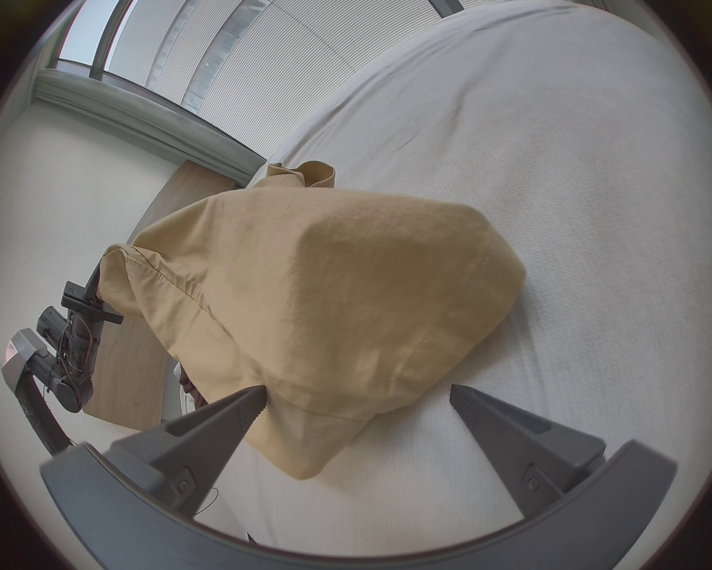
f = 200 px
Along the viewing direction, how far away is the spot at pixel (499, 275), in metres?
about 0.063 metres
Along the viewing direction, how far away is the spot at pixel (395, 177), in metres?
about 0.159 metres
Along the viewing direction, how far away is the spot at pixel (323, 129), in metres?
about 0.393 metres
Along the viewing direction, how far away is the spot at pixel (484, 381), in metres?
about 0.073 metres
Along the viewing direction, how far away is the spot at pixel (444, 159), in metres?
about 0.128 metres
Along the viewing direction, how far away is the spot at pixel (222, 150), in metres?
about 0.925 metres
